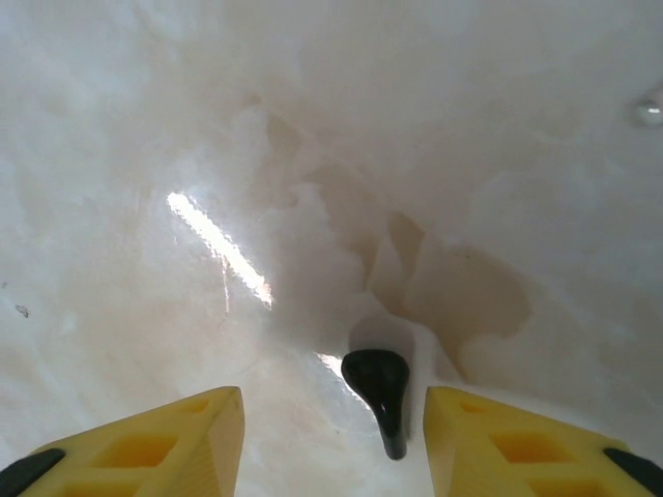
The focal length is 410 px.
(1) How far away from the viewer does the spot at pixel [557, 63] sit, in centimeters?
Solution: 7.9
(2) The black earbud seen at [377, 385] is how far from the camera, in centimeters?
Solution: 9.8
(3) camera to the worktop seen at [145, 155] distance pls
Use centimeters.
Solution: 10.4
(4) Distance of the black earbud seen at [377, 385] relative to the spot at pixel [62, 214], in centimeters?
Solution: 9.8
